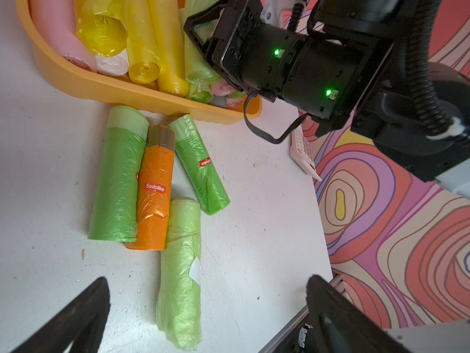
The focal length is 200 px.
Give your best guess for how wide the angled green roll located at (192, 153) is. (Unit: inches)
1.6 in
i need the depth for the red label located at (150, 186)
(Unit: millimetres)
237 mm
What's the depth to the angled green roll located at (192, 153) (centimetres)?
29.7 cm
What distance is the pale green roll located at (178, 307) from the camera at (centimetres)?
22.2 cm
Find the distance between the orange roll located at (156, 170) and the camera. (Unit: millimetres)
244 mm
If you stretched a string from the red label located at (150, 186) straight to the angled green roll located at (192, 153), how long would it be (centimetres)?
8.7 cm
